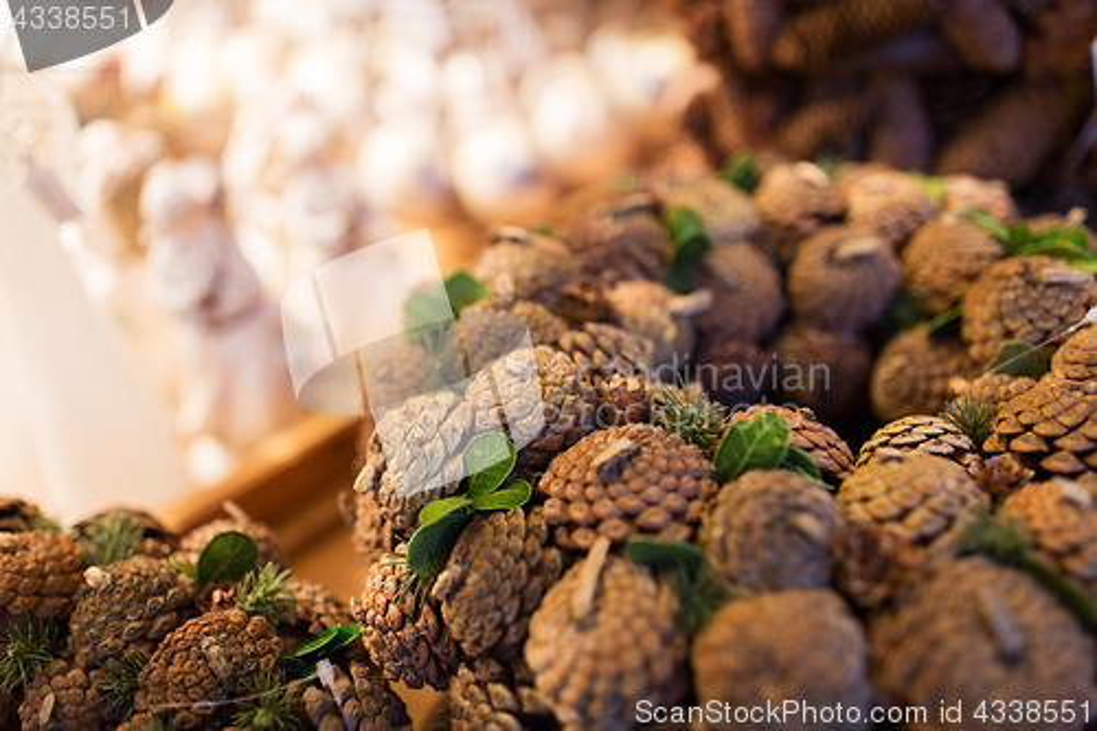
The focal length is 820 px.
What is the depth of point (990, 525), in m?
0.166
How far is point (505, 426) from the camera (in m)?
0.201
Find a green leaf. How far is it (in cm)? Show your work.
Location: (753, 446)
Edges: (716, 470), (786, 424)
Size in the image = √((786 − 716)² + (470 − 424)²) = 84 px
True size ≈ 1.9 cm
Distance = focal length × true size / size in the image = 820 × 1.9 / 84 = 18.5 cm
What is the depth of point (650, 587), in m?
0.169
